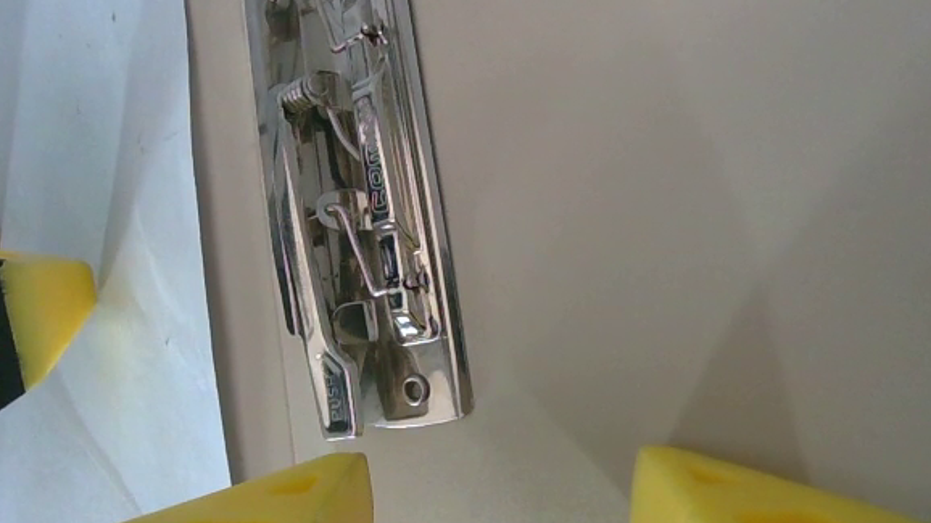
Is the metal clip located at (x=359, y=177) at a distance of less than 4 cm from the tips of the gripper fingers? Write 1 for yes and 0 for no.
0
